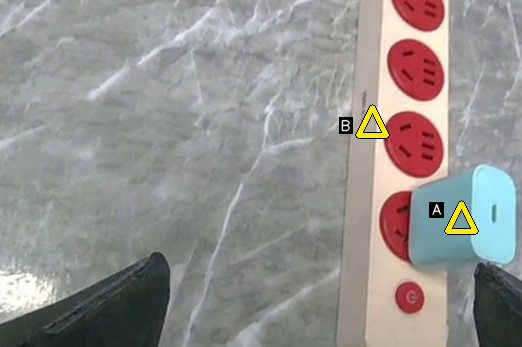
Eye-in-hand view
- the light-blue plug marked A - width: 1.9 inches
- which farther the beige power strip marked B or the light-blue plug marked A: The beige power strip
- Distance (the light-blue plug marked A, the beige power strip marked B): 3.1 inches
